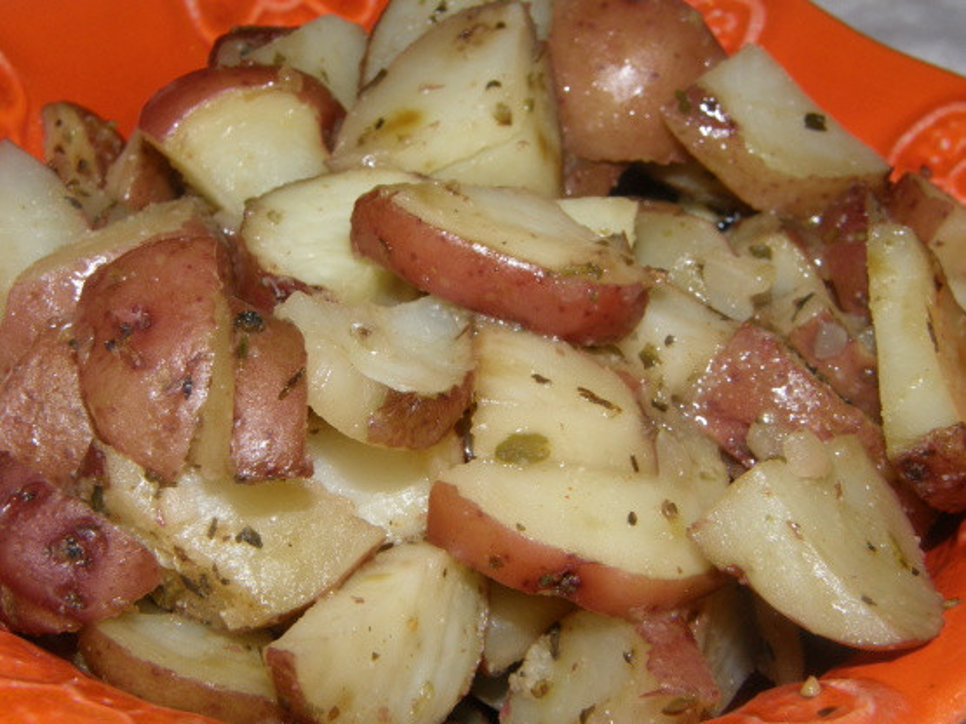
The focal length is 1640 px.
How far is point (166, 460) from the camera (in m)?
0.224
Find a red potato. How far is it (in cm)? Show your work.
Location: (502, 256)
Opposite edges: (355, 207), (644, 305)
Size in the image = √((644 − 355)² + (305 − 207)²) = 305 px
Physical size ≈ 4.5 cm
Distance from the camera = focal length × physical size / size in the image = 1640 × 4.5 / 305 = 24.2 cm
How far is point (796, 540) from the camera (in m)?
0.228
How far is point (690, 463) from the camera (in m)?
0.245
